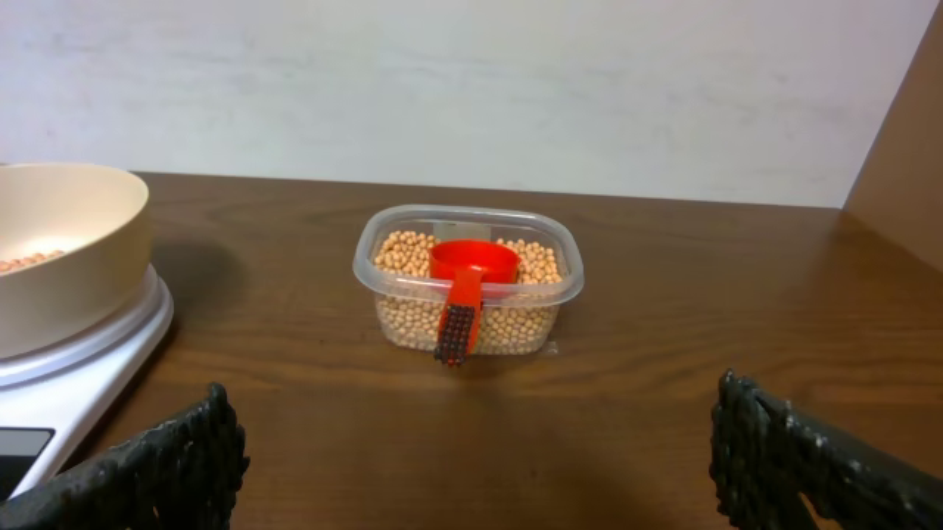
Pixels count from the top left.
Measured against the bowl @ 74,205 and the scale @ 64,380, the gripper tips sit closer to the scale.
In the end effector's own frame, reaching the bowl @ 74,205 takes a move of 29.1 cm left, 3.5 cm down and 26.0 cm forward.
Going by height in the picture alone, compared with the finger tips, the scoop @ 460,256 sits higher.
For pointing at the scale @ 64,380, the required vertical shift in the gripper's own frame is down.
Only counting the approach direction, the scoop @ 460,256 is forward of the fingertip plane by 25.4 cm.
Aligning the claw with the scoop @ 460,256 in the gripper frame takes 0.7 cm left and 7.3 cm down.
